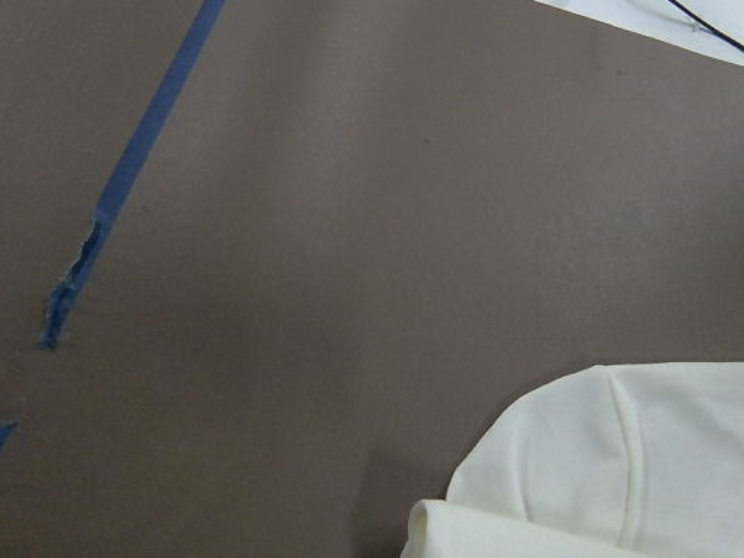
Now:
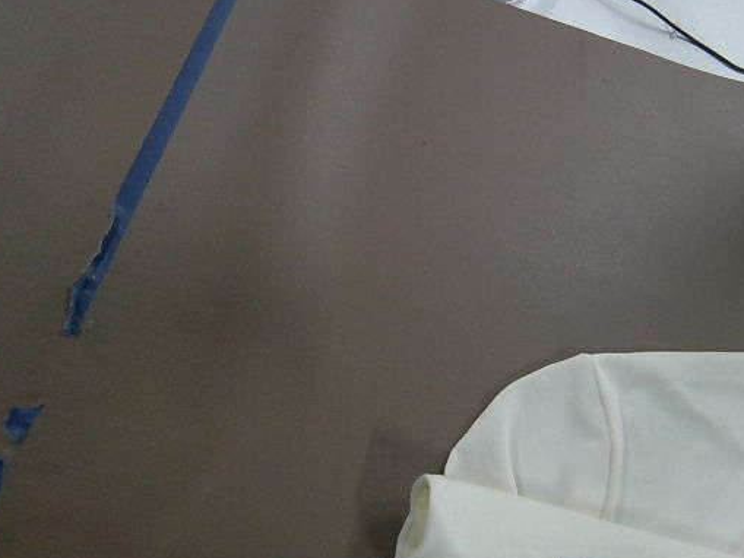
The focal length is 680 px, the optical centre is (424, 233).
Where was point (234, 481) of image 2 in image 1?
[218, 505]
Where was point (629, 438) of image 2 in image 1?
[649, 457]
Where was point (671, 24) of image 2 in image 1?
[692, 15]
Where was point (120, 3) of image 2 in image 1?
[108, 0]
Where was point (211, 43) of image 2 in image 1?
[202, 39]
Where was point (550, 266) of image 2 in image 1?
[562, 271]
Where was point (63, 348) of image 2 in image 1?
[38, 362]
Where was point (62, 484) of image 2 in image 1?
[33, 508]
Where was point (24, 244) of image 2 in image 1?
[0, 252]
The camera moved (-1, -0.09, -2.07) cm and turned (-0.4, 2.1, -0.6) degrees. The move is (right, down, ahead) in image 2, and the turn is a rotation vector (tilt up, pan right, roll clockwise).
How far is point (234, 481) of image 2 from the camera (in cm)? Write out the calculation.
Match in image 1: (218, 505)
Lens distortion: small
Corrected for the turn = (218, 505) rotated by (0.4, -2.1, 0.6) degrees = (188, 500)
Shift in x = 188 - 234 = -46 px
Pixels from centre = 188 - 424 = -236 px
Depth = (focal length * move right - pixels from centre * move ahead) / shift = (680 * (-1) - (-236) * (-2.07)) / (-46) = (-680 - 488.52) / (-46) = -1168.52 / (-46) = 25.4 cm
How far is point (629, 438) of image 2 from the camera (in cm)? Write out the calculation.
Match in image 1: (649, 457)
Lens distortion: small
Corrected for the turn = (649, 457) rotated by (0.4, -2.1, 0.6) degrees = (619, 451)
Shift in y = 451 - 438 = 13 px
Pixels from centre = 451 - 233 = 218 px
Depth = (focal length * move down - pixels from centre * move ahead) / shift = (680 * (-0.09) - 218 * (-2.07)) / 13 = (-61.2 - (-451.26)) / 13 = 390.06 / 13 = 30.0 cm
